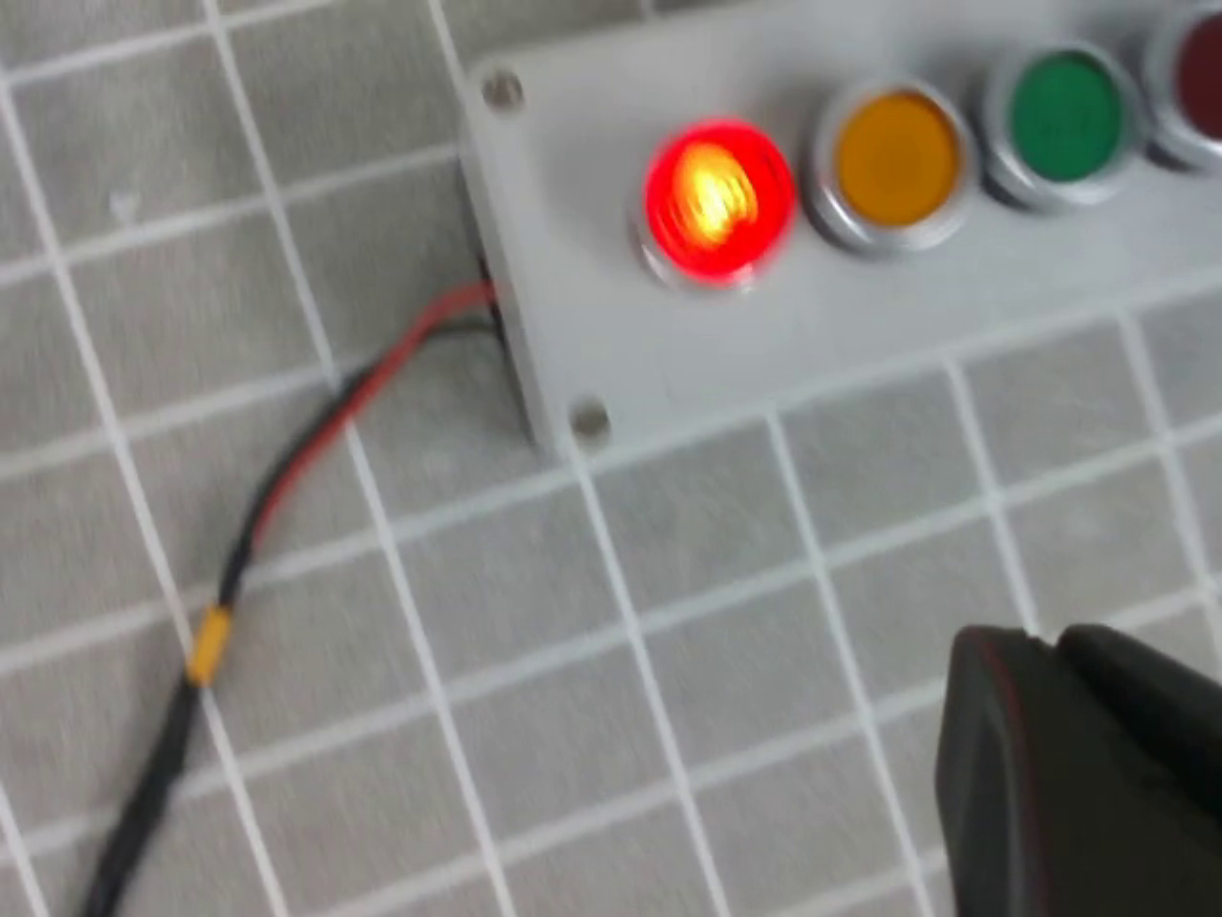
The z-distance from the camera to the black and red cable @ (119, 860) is 0.253 m.
